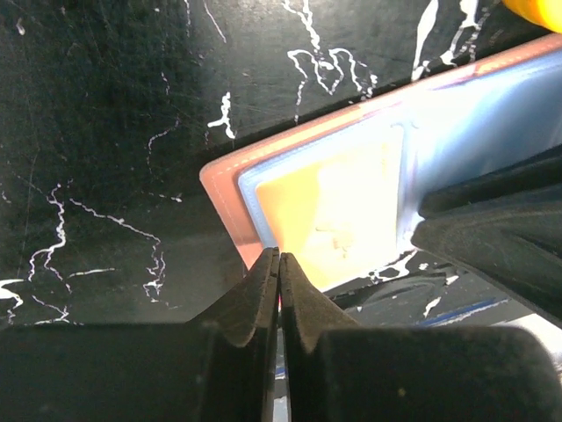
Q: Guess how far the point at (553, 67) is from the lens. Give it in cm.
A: 14.1 cm
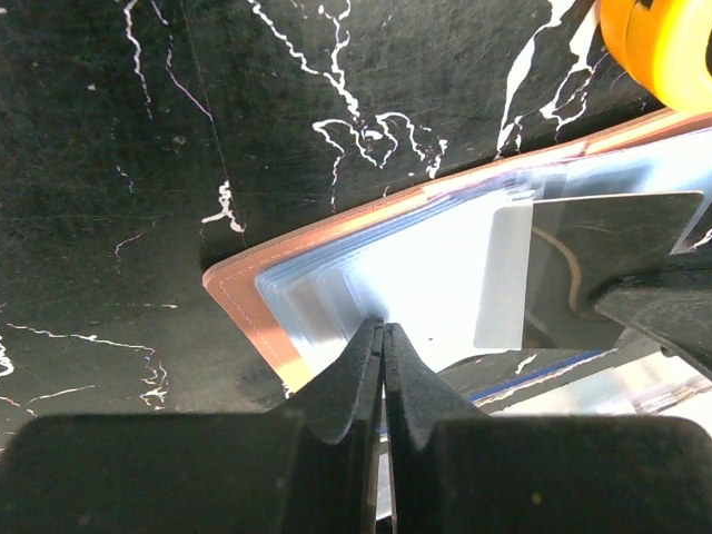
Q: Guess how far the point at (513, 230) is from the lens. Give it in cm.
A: 13.8 cm
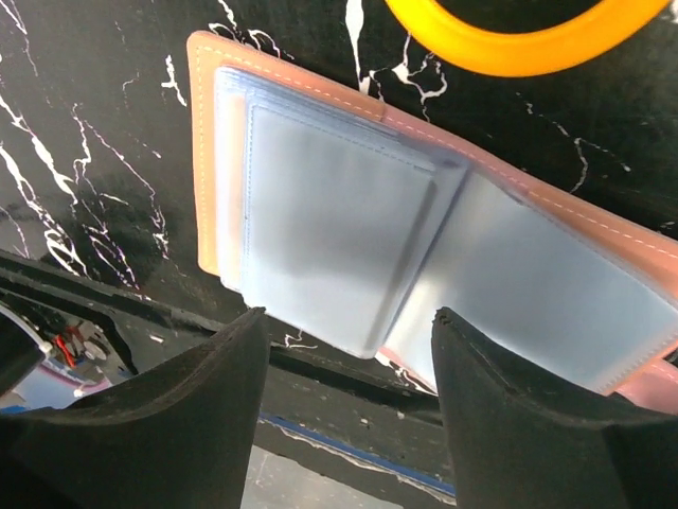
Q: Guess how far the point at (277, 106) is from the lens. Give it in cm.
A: 12.1 cm
